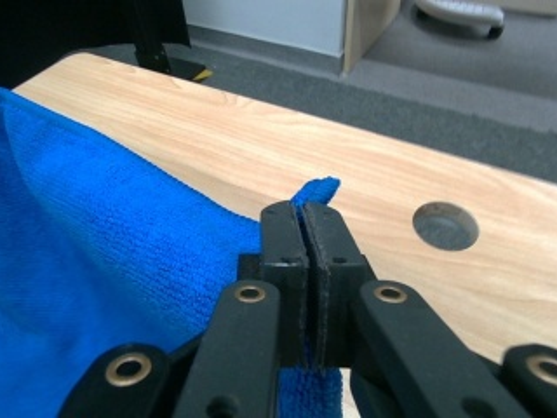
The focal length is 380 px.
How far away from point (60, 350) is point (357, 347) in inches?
9.31

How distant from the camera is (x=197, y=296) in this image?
11.5 cm

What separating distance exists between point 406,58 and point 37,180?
5.335 feet

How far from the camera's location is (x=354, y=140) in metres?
0.38

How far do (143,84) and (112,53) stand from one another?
1.44 metres

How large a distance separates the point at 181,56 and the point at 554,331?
5.816ft

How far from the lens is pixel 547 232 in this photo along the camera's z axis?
11.77 inches

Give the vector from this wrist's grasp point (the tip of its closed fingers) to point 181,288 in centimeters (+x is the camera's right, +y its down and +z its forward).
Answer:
(-3.5, 1.9, 0.7)

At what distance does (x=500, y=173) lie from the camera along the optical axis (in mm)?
341

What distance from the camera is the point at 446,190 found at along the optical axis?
33.2 cm

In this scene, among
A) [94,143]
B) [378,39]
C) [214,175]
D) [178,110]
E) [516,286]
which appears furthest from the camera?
[378,39]

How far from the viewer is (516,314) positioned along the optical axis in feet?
0.85

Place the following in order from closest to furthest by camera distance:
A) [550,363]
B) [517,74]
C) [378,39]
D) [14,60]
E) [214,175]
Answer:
[550,363], [214,175], [14,60], [517,74], [378,39]

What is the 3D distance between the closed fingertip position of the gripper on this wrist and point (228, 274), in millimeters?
24

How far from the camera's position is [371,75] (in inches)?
58.82

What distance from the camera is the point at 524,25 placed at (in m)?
1.65

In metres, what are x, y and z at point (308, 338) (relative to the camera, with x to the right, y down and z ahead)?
(0.007, 0.028, 0.083)

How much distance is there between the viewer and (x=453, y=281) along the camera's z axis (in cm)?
27.6

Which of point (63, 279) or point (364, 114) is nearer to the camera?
point (63, 279)

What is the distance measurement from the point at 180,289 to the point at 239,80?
1526 millimetres

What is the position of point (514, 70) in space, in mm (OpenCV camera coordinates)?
(885, -521, 1448)

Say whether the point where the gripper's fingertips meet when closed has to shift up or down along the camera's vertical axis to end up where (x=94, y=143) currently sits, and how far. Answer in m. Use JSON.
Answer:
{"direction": "up", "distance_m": 0.039}

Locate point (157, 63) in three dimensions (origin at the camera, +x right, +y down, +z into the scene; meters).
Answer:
(-0.514, -0.616, 1.576)

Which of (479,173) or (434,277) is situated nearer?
(434,277)

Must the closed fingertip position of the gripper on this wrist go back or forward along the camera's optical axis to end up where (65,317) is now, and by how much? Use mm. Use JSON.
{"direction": "forward", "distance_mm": 127}

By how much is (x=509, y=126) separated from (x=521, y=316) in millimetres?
1199

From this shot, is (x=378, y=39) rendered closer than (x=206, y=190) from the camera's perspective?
No
